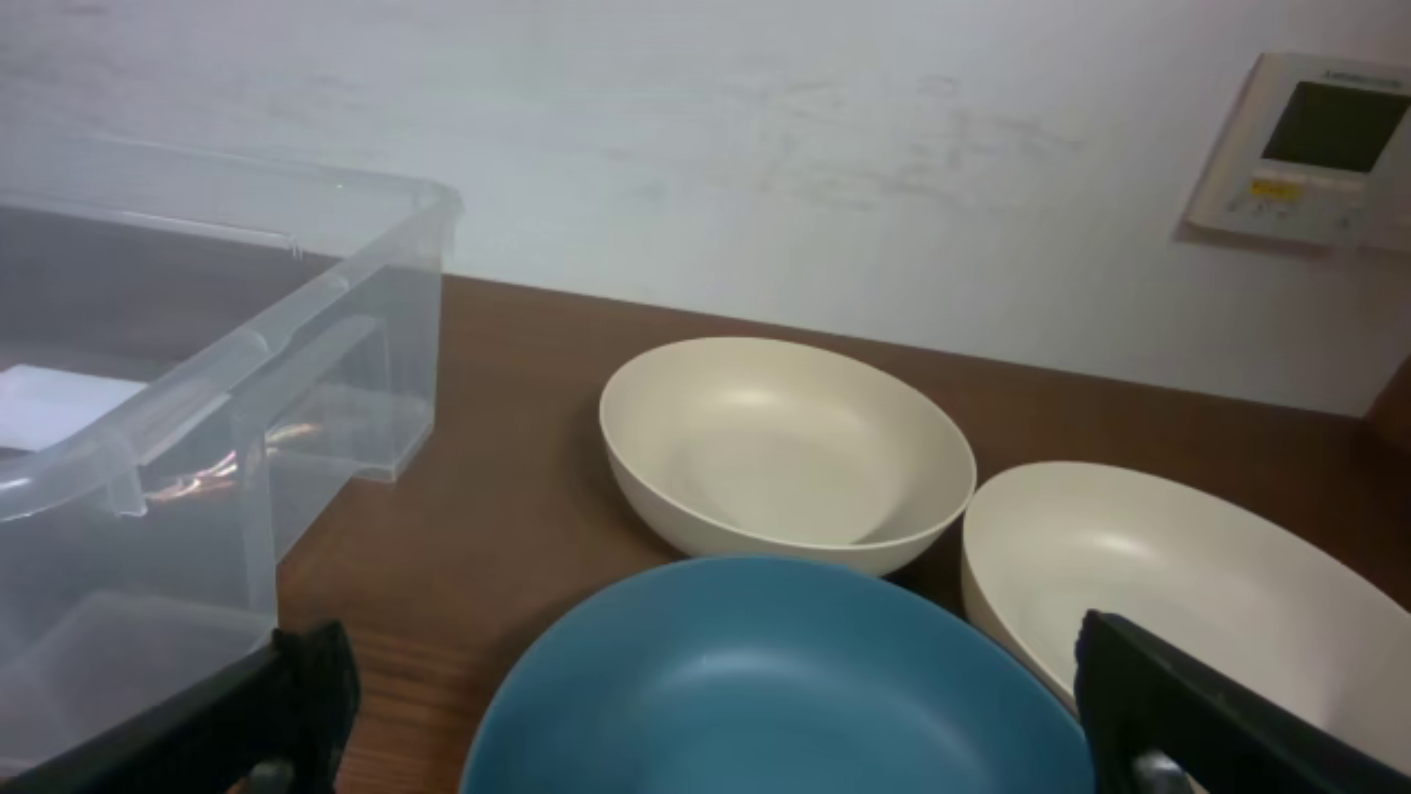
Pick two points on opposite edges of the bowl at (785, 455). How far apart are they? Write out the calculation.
True size ≈ 18.9 cm
Opposite edges: (606, 434), (972, 473)
Size in pixels = √((972 − 606)² + (473 − 434)²) = 368 px
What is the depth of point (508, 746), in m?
0.216
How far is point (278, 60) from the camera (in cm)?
55.3
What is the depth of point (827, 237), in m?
0.580
